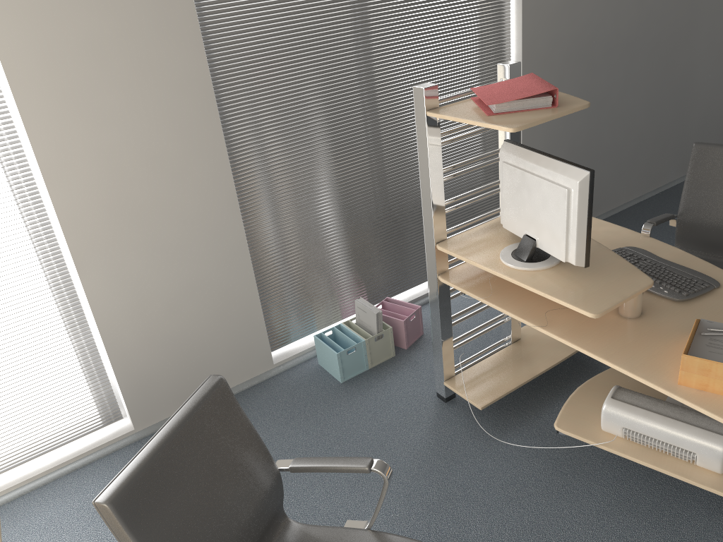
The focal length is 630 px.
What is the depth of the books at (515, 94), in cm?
242.8
